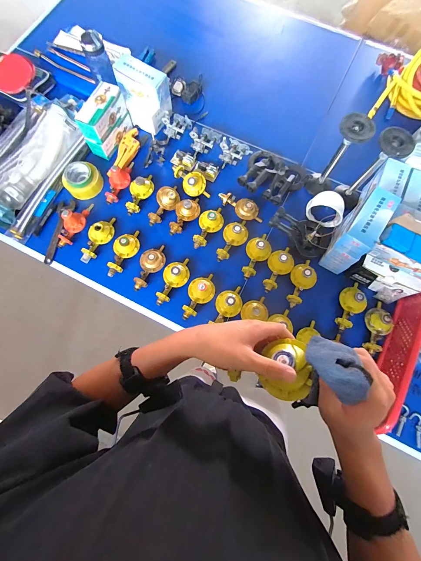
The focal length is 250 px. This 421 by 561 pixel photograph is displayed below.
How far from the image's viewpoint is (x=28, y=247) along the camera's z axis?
0.901 meters

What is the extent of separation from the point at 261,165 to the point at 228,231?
0.301m

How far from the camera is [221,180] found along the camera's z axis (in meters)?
0.974

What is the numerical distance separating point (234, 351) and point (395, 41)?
2778mm

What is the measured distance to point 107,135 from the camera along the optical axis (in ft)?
3.049

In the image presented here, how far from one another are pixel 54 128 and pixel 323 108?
43.11 inches

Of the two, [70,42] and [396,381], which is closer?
[396,381]

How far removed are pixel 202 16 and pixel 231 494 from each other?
1.907 meters

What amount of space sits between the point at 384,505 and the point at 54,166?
1269 mm

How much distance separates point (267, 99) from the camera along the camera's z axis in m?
1.044

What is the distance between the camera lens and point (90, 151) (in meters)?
1.012

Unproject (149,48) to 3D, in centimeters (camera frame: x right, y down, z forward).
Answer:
(-27.9, -105.6, 116.0)

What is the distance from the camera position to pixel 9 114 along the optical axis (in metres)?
1.008

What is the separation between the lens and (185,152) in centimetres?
98.8

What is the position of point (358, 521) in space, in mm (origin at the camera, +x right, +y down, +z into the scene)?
(198, 323, 341)

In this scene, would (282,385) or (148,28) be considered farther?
(148,28)

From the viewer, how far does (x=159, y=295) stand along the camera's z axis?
814 millimetres

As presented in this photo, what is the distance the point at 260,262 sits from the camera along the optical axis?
0.859m

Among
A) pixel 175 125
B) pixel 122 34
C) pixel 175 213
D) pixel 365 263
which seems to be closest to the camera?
pixel 365 263

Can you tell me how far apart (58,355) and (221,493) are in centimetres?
175.6

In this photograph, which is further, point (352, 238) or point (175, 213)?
point (175, 213)

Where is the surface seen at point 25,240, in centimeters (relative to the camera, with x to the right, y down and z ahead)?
(-65.3, -14.2, 89.8)

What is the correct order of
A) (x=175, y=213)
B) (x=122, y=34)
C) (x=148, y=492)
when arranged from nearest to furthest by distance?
1. (x=148, y=492)
2. (x=175, y=213)
3. (x=122, y=34)
